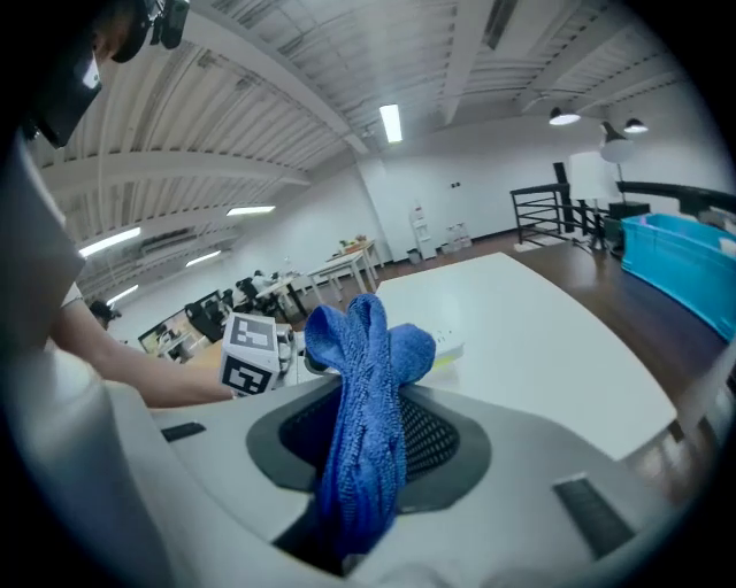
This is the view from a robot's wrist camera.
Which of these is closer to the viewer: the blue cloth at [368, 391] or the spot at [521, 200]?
It looks like the blue cloth at [368, 391] is nearer.
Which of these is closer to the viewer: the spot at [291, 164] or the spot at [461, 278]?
It looks like the spot at [461, 278] is nearer.
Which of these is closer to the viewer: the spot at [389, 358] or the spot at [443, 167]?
It looks like the spot at [389, 358] is nearer.
